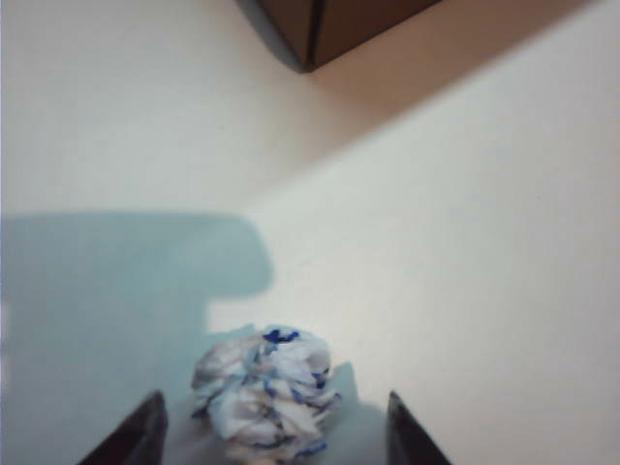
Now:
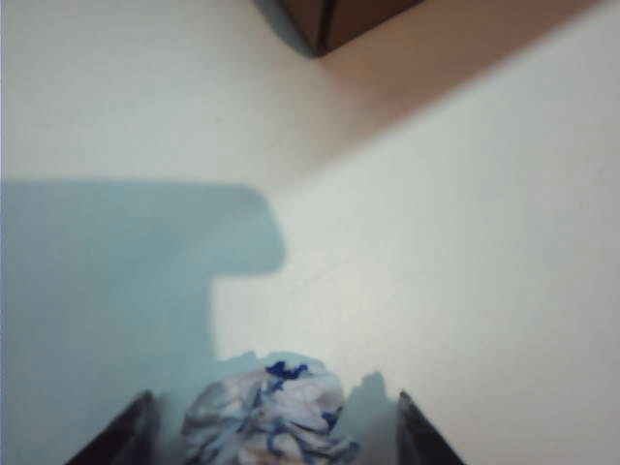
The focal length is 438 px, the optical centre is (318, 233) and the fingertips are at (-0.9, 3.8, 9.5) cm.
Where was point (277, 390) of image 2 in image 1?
[273, 351]
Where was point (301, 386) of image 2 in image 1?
[293, 347]
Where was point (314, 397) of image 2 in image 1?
[304, 357]
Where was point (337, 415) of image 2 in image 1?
[324, 377]
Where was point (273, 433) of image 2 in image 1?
[268, 381]
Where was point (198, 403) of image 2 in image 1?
[206, 359]
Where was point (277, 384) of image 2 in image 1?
[273, 347]
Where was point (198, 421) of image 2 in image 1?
[206, 374]
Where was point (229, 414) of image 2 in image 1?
[232, 372]
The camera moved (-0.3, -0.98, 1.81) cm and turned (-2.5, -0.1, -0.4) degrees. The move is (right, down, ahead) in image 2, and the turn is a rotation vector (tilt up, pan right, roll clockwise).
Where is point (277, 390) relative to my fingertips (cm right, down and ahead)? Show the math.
Match in image 1: (273, 351)
Lens distortion: small
Corrected for the turn = (273, 351) rotated by (2.5, 0.1, 0.4) degrees = (274, 330)
Shift in y = 330 − 390 = -60 px
Pixels from centre = 330 − 233 = 97 px
Depth = (focal length × move down − pixels from centre × move ahead) / shift = (438 × (-0.98) − 97 × 1.81) / (-60) = (-429.24 − 175.57) / (-60) = -604.81 / (-60) = 10.1 cm
Right of the camera = (x − centre x) × depth / focal length = (277 − 318) × 10.1 / 438 = -0.9 cm
Down from the camera = (y − centre y) × depth / focal length = (390 − 233) × 10.1 / 438 = 3.6 cm
From the fingertips = (right, down, depth) − fingertips = (-0.9, 3.6, 10.1) − (-0.9, 3.8, 9.5) = (0.0, -0.2, 0.6) cm
Is that point where the fingertips would close? maybe
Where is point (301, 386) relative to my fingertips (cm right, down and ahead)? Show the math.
Match in image 1: (293, 347)
Lens distortion: small
Corrected for the turn = (293, 347) rotated by (2.5, 0.1, 0.4) degrees = (293, 327)
Shift in y = 327 − 386 = -59 px
Pixels from centre = 327 − 233 = 94 px
Depth = (focal length × move down − pixels from centre × move ahead) / shift = (438 × (-0.98) − 94 × 1.81) / (-59) = (-429.24 − 170.14) / (-59) = -599.38 / (-59) = 10.2 cm
Right of the camera = (x − centre x) × depth / focal length = (301 − 318) × 10.2 / 438 = -0.4 cm
Down from the camera = (y − centre y) × depth / focal length = (386 − 233) × 10.2 / 438 = 3.6 cm
From the fingertips = (right, down, depth) − fingertips = (-0.4, 3.6, 10.2) − (-0.9, 3.8, 9.5) = (0.5, -0.2, 0.7) cm
Is that point where the fingertips would close? maybe
